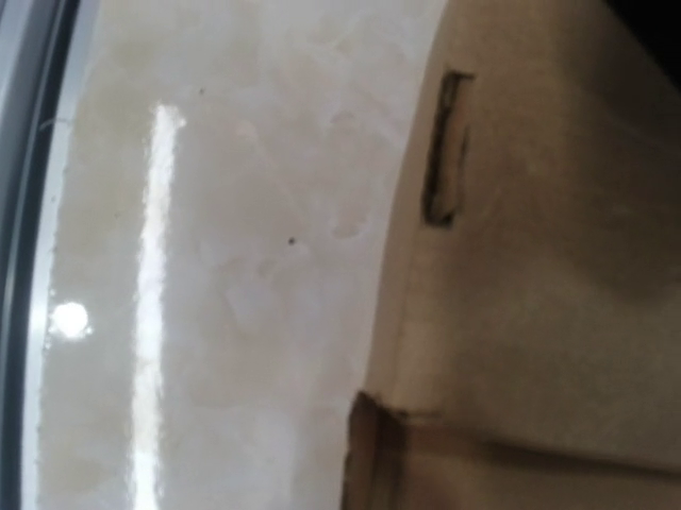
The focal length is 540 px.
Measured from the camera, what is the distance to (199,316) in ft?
0.446

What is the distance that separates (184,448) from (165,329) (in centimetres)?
3.0

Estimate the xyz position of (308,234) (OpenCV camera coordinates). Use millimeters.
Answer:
(-7, -6, 141)

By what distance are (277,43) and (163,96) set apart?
0.037 m

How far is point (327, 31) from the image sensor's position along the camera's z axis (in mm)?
155

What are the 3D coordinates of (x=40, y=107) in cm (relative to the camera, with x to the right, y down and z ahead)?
(-8.8, -4.4, 14.8)

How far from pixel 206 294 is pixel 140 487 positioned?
52 millimetres

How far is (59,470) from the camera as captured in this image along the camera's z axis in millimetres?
126

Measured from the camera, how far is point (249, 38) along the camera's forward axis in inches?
6.05

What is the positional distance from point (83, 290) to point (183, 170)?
42 mm

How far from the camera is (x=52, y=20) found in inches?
6.13

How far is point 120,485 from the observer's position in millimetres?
126

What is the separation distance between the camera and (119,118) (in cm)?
14.7

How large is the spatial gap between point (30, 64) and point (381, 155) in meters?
0.112

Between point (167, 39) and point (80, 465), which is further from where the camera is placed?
point (167, 39)

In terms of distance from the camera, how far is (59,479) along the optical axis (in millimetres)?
126

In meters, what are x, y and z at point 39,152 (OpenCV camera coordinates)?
(-0.086, -0.030, 0.145)

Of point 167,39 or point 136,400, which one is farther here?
point 167,39

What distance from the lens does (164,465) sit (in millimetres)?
127

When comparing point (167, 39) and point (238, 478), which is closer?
point (238, 478)

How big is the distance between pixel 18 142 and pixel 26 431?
8.3 cm
